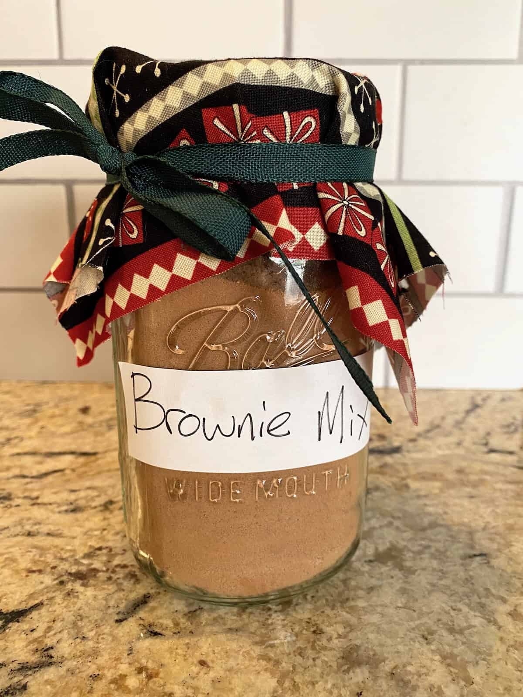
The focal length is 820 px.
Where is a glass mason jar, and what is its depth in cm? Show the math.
Location: (242, 505)
Edges: (240, 603), (246, 263)
Span in the image = sqrt((246 - 240)^2 + (603 - 263)^2) = 340 px
Actual span: about 13.4 cm
Distance = focal length * actual span / span in the image = 820 * 13.4 / 340 = 32.3 cm
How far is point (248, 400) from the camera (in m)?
0.314
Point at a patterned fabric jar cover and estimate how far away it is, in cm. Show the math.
Location: (289, 212)
Edges: (108, 184), (443, 262)
Span in the image = sqrt((443 - 108)^2 + (262 - 184)^2) = 344 px
Actual span: about 12.7 cm
Distance = focal length * actual span / span in the image = 820 * 12.7 / 344 = 30.3 cm
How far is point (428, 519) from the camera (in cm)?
40.2
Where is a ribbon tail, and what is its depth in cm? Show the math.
Location: (335, 341)
Edges: (256, 219), (390, 423)
Span in the image = sqrt((390 - 256)^2 + (423 - 219)^2) = 244 px
Actual span: about 8.8 cm
Distance = focal length * actual span / span in the image = 820 * 8.8 / 244 = 29.6 cm
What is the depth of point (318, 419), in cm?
32.3
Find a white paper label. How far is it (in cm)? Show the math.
Location: (245, 417)
Edges: (127, 420), (368, 415)
Span in the image = sqrt((368 - 127)^2 + (420 - 415)^2) = 241 px
Actual span: about 9.3 cm
Distance = focal length * actual span / span in the image = 820 * 9.3 / 241 = 31.6 cm
